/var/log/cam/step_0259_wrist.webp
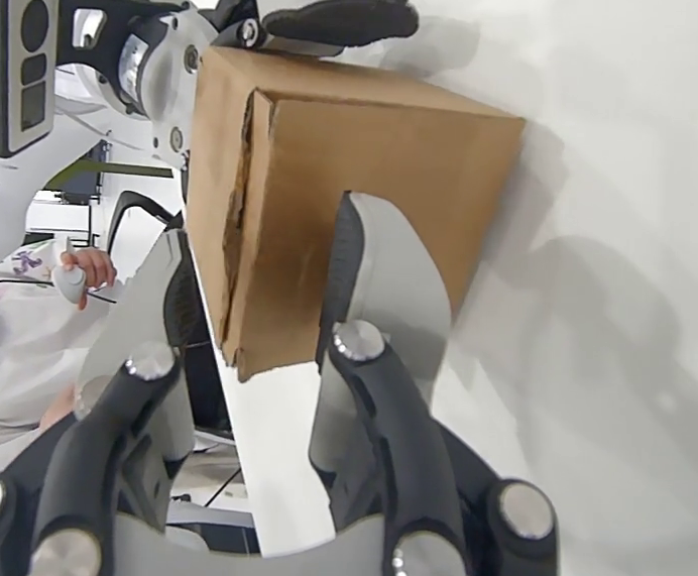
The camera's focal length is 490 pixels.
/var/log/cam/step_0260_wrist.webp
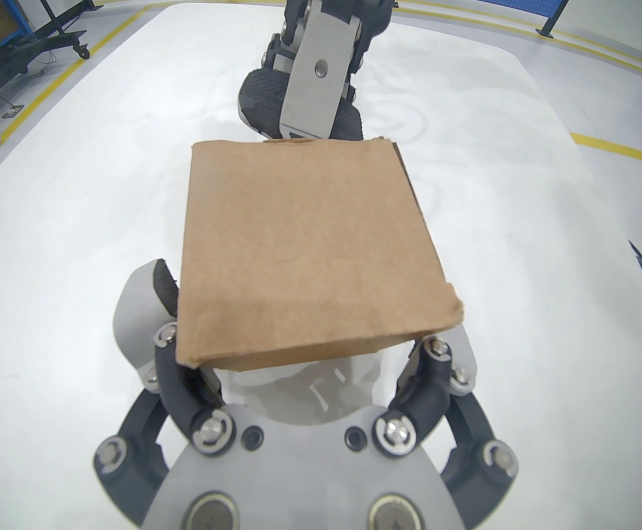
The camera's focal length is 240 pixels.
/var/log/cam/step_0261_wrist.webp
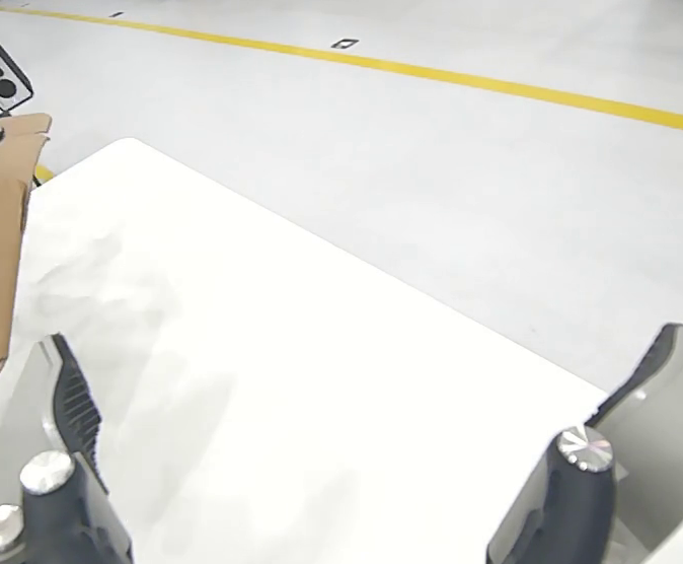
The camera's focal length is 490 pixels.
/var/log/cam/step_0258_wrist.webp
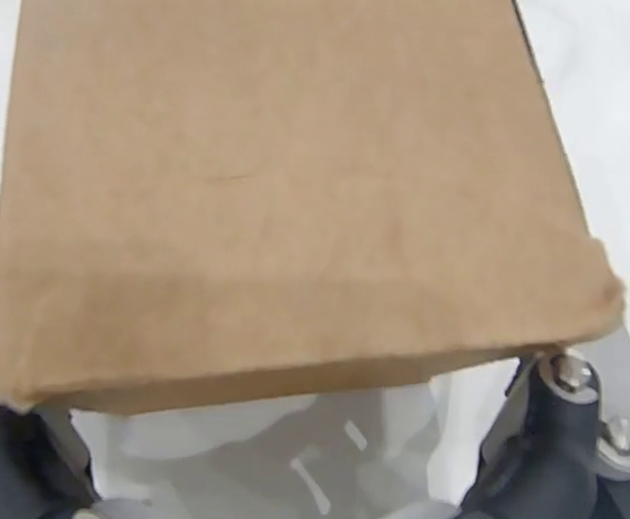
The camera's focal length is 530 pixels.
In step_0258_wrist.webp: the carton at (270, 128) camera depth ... 7.7 cm
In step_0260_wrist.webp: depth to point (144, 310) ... 7.7 cm
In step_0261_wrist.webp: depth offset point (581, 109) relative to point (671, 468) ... 168.3 cm
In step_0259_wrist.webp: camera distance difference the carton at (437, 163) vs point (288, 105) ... 2.9 cm
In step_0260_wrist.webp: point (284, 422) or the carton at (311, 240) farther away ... point (284, 422)
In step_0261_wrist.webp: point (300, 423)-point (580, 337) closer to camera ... point (300, 423)
